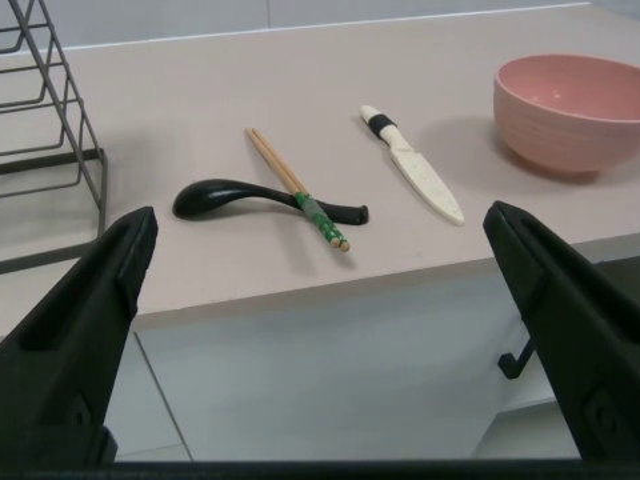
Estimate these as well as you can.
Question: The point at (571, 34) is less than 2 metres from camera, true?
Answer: yep

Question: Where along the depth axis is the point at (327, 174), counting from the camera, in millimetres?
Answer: 413

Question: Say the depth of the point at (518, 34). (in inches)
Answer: 29.2

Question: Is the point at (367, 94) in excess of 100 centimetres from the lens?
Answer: nope

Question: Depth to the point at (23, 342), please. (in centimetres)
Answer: 7.6

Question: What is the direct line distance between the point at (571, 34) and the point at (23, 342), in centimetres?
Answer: 88.5

